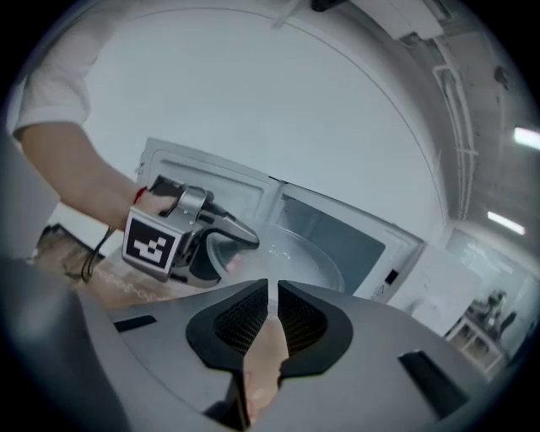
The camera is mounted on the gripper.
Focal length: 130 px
What's the depth of the spot at (383, 226) in this frame? Answer in inches. Number only. Answer: 6.0
Determine whether the spot at (195, 257) is positioned farther from the camera than the spot at (162, 255). Answer: yep
Let me know whether the spot at (209, 162) is farther from the camera than 20 in. Answer: nope
Figure out whether the spot at (191, 180) or the spot at (369, 229) is nearer the camera. Answer: spot at (369, 229)
Estimate depth: the spot at (353, 235). Answer in inches. Number only. Answer: 16.2
